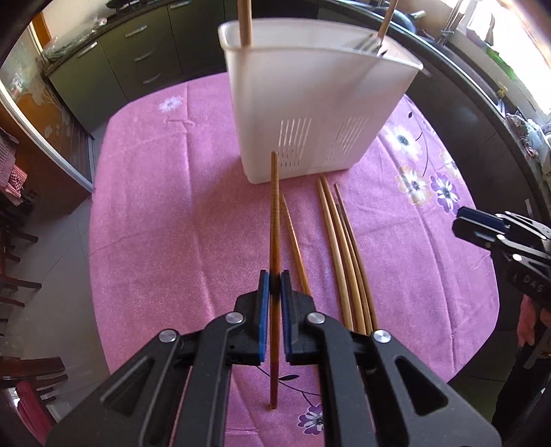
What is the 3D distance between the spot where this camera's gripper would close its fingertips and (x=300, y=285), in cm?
7.4

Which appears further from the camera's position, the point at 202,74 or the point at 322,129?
the point at 202,74

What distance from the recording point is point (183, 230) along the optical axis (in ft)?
0.682

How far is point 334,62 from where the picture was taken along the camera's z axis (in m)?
0.092

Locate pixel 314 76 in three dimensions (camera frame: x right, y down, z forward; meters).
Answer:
(0.025, -0.090, 0.102)

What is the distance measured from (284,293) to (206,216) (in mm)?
145

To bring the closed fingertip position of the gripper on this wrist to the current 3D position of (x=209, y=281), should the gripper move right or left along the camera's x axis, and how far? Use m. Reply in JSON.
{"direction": "left", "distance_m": 0.061}

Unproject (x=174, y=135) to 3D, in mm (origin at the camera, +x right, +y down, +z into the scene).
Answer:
(-135, -124, 249)

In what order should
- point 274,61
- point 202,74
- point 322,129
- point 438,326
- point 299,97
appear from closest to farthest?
1. point 274,61
2. point 299,97
3. point 322,129
4. point 438,326
5. point 202,74

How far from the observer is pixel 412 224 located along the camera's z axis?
0.223m

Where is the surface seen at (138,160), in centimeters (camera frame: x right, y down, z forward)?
(-18.2, -8.8, 23.5)

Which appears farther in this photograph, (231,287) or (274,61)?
(231,287)

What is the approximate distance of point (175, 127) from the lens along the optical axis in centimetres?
25.4

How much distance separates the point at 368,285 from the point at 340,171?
5.34 inches

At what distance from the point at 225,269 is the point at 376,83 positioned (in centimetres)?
20.5

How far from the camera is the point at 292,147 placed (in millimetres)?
174

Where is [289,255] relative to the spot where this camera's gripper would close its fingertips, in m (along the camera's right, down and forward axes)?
(0.016, -0.005, 0.075)

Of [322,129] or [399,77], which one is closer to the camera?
[399,77]

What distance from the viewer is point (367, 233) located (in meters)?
0.217

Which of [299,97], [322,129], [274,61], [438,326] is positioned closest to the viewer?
[274,61]

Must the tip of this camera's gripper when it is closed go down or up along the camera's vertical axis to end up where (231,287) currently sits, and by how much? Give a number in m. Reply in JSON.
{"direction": "down", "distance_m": 0.024}

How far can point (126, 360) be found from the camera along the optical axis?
6.14 inches

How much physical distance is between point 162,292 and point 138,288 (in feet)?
0.100

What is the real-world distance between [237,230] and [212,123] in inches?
6.25

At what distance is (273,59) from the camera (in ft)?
0.284

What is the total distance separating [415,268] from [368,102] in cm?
18.9

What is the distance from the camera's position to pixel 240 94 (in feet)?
0.364
